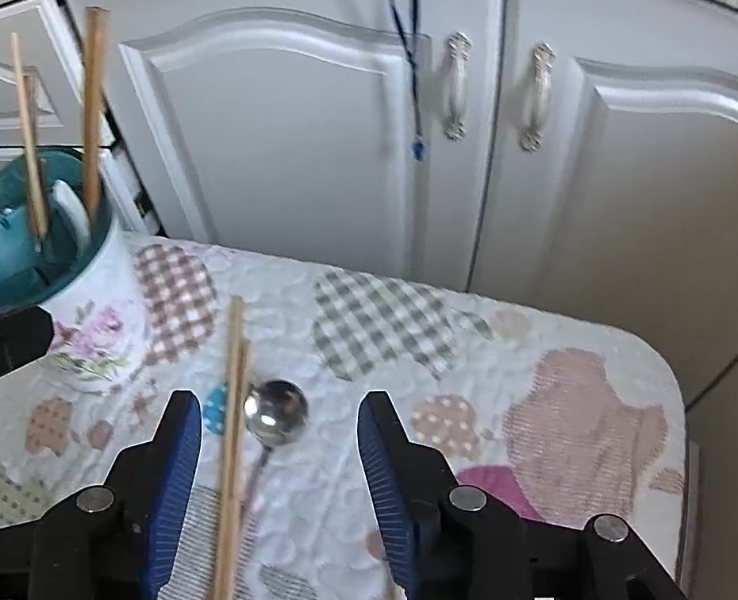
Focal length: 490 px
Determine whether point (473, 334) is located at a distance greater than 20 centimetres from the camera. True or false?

true

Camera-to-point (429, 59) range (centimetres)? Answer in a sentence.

The camera is separated from point (429, 59) by 38.7 centimetres.

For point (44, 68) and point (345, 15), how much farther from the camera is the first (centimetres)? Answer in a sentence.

The extra depth of point (44, 68) over point (345, 15) is 6.3 centimetres.

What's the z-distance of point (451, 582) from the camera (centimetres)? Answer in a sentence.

The distance between the lens and point (451, 582) is 7.0 centimetres.

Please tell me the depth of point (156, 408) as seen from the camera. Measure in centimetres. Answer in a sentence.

The z-distance from the camera to point (156, 408) is 31.2 centimetres.

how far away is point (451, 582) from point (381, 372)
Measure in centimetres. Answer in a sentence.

Taking depth into account, point (381, 372) and point (451, 582) are 25.9 centimetres apart.

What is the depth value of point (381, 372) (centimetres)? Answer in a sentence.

From the lens, point (381, 372) is about 32.9 centimetres away.

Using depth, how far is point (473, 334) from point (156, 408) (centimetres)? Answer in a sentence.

Taking depth into account, point (473, 334) and point (156, 408) are 22.8 centimetres apart.

